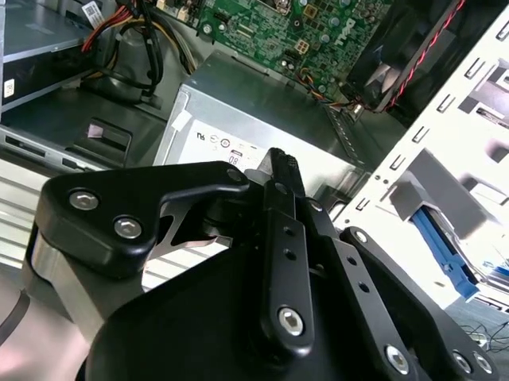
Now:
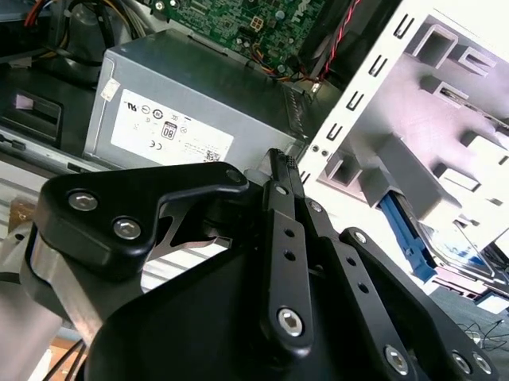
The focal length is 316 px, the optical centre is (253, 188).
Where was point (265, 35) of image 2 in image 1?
[308, 57]
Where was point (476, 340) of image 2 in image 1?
[482, 342]
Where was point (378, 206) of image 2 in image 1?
[410, 220]
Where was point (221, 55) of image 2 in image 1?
[262, 75]
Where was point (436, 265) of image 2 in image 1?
[477, 281]
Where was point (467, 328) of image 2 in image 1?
[473, 330]
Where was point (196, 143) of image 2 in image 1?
hidden
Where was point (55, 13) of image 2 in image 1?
[104, 36]
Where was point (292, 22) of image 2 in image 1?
[335, 45]
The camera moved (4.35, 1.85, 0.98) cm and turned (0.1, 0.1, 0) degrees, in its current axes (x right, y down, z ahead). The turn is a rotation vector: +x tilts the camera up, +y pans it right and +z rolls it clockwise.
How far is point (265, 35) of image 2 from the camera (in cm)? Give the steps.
In image 1: (308, 57)
Lens distortion: small
Without the rotation = (308, 57) rotated by (-0.1, -0.1, 0) degrees = (307, 58)
Disparity in x = 307 - 265 = 42 px
Pixels from centre = 307 - 253 = 54 px
Depth = (focal length · move right - pixels from centre · move ahead) / disparity = (316 · 4.35 - 54 · 0.98) / 42 = (1374.6 - 52.92) / 42 = 1321.68 / 42 = 31.5 cm
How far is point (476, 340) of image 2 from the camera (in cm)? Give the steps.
In image 1: (482, 342)
Lens distortion: small
Without the rotation = (482, 342) rotated by (-0.1, -0.1, 0) degrees = (481, 342)
Disparity in x = 481 - 476 = 5 px, too small to triangulate
Depth by eye ≈ 188.4 cm
